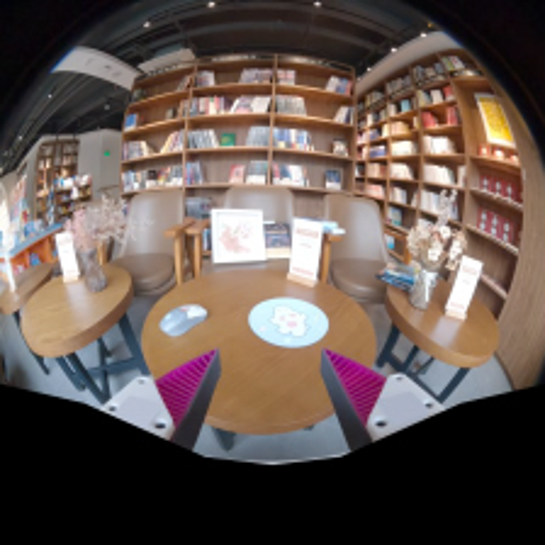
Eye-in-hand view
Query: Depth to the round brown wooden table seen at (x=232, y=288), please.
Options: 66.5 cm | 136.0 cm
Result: 66.5 cm
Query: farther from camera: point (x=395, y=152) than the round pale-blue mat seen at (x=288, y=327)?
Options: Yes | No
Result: Yes
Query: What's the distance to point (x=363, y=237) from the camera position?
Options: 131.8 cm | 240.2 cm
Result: 131.8 cm
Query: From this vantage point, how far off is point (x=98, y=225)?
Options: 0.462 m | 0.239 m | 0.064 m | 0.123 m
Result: 0.462 m
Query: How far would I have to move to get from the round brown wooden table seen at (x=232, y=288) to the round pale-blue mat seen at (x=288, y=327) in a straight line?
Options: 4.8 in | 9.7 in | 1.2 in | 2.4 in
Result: 9.7 in
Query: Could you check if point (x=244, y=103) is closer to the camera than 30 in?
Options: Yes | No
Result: No
